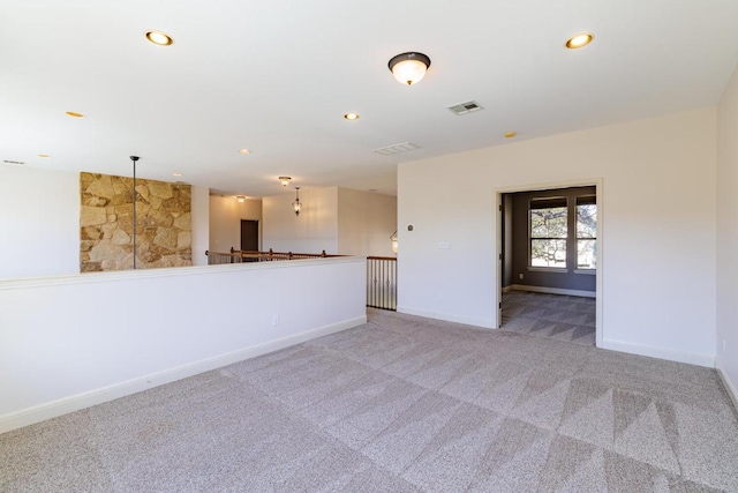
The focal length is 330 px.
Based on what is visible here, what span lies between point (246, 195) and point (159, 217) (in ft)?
9.86

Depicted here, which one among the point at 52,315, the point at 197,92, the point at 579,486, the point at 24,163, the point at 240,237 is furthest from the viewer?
the point at 240,237

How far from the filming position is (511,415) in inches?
99.7

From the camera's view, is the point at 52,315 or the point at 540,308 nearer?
the point at 52,315

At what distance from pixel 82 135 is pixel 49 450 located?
3914 mm

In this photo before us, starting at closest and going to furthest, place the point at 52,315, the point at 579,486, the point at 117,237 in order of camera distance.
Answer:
1. the point at 579,486
2. the point at 52,315
3. the point at 117,237

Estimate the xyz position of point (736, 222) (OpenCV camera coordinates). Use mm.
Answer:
(2983, -197, 2643)

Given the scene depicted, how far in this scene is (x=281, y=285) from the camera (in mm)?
4059

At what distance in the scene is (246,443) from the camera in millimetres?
2178

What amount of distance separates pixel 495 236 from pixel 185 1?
4.39 m

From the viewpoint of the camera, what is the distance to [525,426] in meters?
2.37

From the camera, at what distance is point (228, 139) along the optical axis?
177 inches

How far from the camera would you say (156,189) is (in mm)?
7527

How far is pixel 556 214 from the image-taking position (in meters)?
7.99

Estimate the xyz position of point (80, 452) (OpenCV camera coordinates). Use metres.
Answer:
(-1.86, 1.32, 2.10)

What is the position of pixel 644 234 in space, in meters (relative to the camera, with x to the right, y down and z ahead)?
(3.21, -0.13, 3.80)

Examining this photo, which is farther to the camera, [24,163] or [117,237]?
[117,237]

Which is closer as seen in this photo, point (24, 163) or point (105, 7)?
point (105, 7)

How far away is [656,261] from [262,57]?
4.59 m

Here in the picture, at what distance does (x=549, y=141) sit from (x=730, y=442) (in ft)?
11.5

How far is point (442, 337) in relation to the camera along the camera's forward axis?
4.49 metres

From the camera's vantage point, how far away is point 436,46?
2.34m

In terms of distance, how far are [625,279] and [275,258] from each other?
7.07 meters
